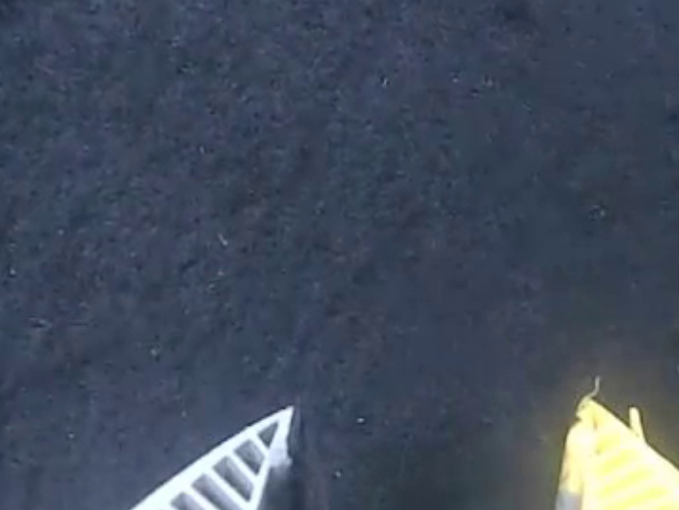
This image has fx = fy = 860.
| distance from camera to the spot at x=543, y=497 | 179 mm |
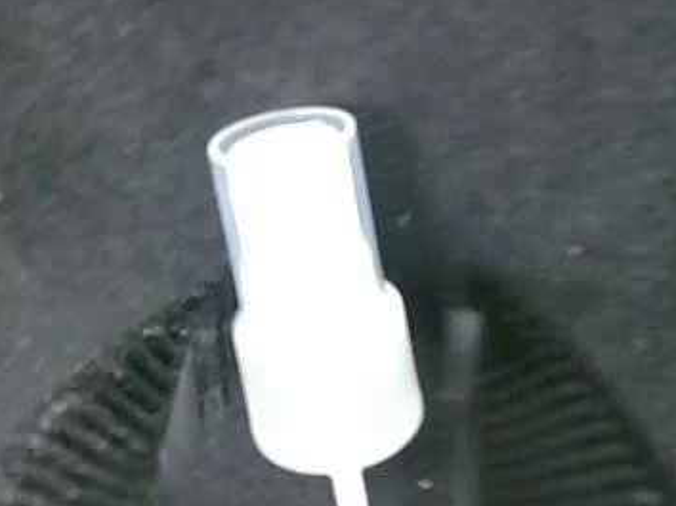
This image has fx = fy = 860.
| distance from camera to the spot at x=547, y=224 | 122 mm |
